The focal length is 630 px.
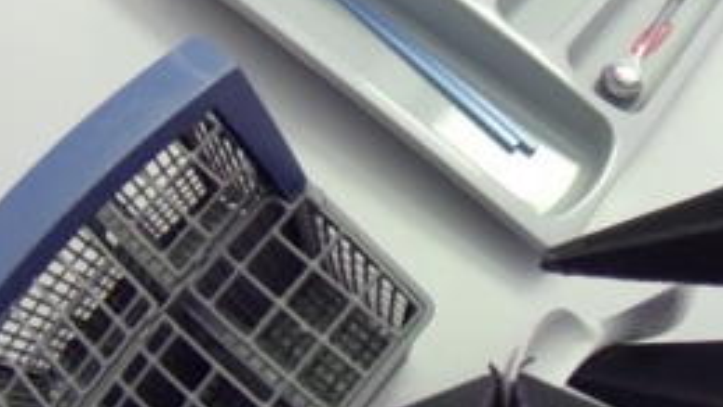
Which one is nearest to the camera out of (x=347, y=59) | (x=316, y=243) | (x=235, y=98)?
(x=235, y=98)

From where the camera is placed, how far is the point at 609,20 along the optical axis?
38.5cm

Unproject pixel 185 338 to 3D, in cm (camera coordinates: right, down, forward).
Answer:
(-6.2, 4.6, 21.1)

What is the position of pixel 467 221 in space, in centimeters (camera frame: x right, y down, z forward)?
(5.9, 1.0, 34.7)

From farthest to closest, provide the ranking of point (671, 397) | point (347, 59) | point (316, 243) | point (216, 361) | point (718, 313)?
point (347, 59) → point (718, 313) → point (316, 243) → point (216, 361) → point (671, 397)

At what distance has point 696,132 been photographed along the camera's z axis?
1.193 feet

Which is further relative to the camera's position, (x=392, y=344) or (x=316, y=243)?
(x=316, y=243)

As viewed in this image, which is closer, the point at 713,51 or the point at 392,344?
the point at 392,344

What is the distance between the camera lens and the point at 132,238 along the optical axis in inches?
8.83

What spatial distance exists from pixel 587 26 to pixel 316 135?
173mm

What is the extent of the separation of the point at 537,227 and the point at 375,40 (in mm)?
161

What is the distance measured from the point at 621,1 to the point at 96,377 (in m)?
0.369

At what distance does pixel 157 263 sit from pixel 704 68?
1.196 feet

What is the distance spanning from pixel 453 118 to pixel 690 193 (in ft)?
0.504

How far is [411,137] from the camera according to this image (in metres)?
0.319

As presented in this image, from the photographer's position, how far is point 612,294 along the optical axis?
32.9 cm

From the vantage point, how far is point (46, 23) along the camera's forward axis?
0.409 meters

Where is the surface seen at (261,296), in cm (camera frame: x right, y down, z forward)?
(-3.6, 3.2, 22.0)

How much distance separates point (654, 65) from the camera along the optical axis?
1.234 feet

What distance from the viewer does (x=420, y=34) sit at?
384 mm

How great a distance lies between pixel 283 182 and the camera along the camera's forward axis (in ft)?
0.712

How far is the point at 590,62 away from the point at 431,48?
0.102 meters

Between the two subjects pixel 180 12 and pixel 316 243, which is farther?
pixel 180 12
